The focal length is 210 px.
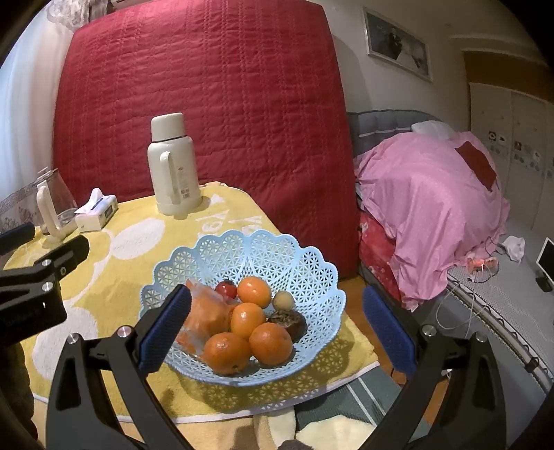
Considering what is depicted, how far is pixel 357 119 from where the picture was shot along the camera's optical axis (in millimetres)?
1287

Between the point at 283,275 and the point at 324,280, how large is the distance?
0.064 m

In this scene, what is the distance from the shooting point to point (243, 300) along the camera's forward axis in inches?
9.22

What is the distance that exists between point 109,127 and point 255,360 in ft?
3.921

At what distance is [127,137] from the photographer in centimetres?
80.4

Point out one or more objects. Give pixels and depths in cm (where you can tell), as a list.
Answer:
- pale round fruit (284, 300): 23.5 cm
- dark brown fruit (289, 319): 20.4 cm
- clear bag (204, 315)
- small red fruit (226, 289): 23.8 cm
- light blue lattice basket (242, 256): 30.2 cm

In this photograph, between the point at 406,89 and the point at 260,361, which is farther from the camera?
the point at 406,89

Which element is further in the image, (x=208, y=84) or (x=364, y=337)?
(x=208, y=84)

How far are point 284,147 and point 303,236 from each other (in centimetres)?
48.9

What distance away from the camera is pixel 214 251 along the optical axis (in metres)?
0.294

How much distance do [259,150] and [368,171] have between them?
729 mm

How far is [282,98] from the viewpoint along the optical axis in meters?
0.988

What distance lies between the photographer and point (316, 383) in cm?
16.1

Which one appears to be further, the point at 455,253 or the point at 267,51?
the point at 267,51

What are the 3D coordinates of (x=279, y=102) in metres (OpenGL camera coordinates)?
(0.023, 0.653, -0.989)

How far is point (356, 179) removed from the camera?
1.306m

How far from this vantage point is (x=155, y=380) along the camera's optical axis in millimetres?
152

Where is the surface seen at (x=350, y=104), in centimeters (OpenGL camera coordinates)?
(62.0, 100.4, -145.9)
